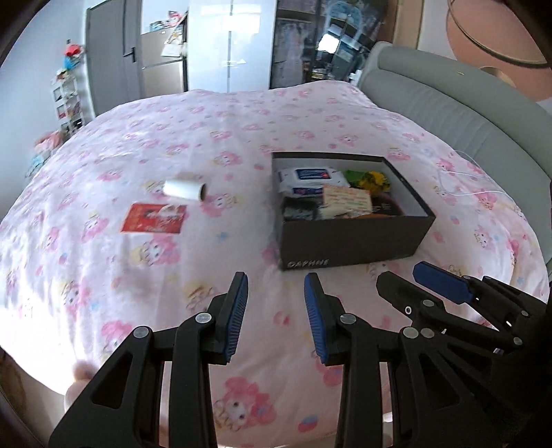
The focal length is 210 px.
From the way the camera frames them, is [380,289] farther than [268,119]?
No

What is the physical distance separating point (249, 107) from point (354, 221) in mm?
916

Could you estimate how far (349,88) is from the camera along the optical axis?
3.410 ft

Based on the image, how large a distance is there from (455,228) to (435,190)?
153mm

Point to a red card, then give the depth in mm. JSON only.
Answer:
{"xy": [154, 218], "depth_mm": 400}

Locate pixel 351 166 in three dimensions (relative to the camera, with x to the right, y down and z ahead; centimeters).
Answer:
(19.3, -14.5, 49.7)

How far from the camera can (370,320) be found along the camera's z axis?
0.943 feet

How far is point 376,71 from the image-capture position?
102.1 cm

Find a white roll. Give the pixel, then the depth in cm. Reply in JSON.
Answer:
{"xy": [185, 190], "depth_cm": 44.3}

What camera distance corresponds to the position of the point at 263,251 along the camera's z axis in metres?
0.379

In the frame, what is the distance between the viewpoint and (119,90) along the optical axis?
5.649 feet

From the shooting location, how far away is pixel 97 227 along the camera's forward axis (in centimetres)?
35.0

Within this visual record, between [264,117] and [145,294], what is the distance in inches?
33.56

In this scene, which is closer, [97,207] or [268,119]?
[97,207]

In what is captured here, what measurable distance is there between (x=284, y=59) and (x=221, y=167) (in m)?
1.720

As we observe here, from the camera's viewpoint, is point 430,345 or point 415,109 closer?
point 430,345

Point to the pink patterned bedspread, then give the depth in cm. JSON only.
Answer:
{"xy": [173, 138], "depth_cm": 67.4}

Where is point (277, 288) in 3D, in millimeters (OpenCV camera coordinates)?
(4, 102, 329)

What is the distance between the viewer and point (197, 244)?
37.2 cm

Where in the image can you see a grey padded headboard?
(466,114)

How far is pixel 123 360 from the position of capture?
0.157ft
